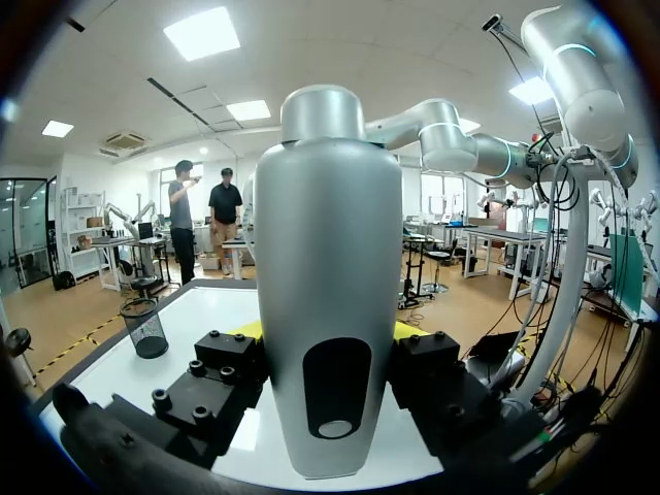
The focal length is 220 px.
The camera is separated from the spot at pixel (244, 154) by 4822 millimeters.
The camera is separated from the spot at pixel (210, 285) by 707 millimeters.
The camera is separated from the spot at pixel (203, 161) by 4826 millimeters.
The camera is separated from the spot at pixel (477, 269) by 3116 millimeters.
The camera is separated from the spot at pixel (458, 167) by 447 millimeters.
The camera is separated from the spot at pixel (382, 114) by 3141 millimeters.
